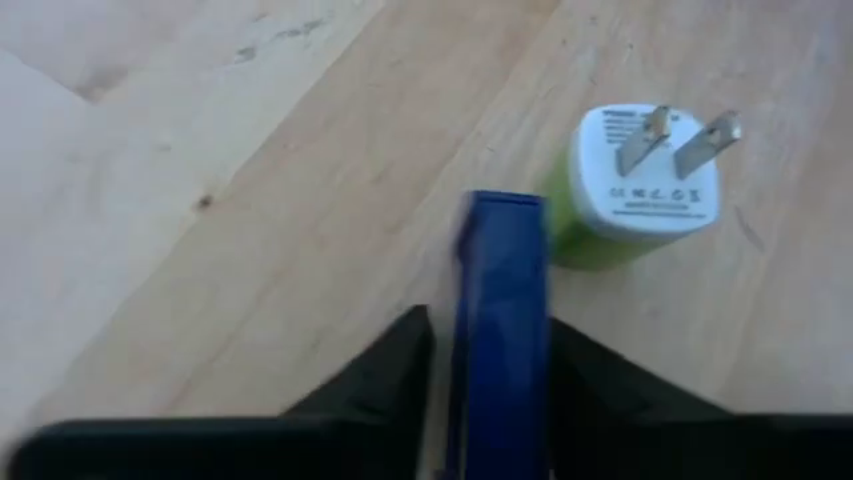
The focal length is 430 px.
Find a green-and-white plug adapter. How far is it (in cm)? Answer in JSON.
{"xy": [632, 187], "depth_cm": 7.8}
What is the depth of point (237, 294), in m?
0.096
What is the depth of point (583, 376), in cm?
6.9
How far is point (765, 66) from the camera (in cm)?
11.9
